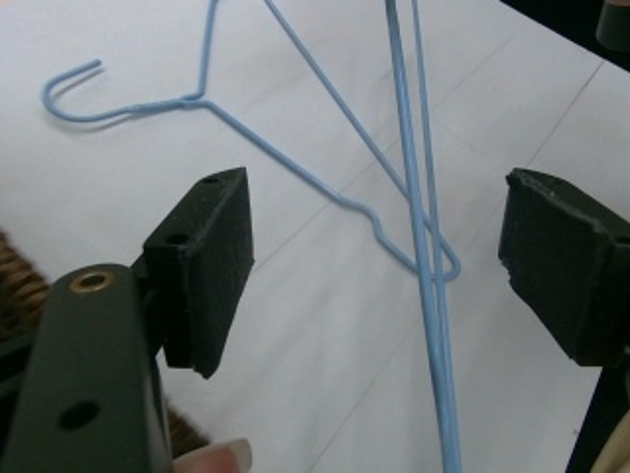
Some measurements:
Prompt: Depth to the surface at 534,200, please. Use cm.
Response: 9.5 cm

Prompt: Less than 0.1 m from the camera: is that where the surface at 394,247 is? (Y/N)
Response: N

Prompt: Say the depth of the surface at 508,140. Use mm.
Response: 351 mm

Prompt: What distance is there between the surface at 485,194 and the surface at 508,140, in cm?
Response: 7.1 cm

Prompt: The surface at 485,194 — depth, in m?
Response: 0.315 m

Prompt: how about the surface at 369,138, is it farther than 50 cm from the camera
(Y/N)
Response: N

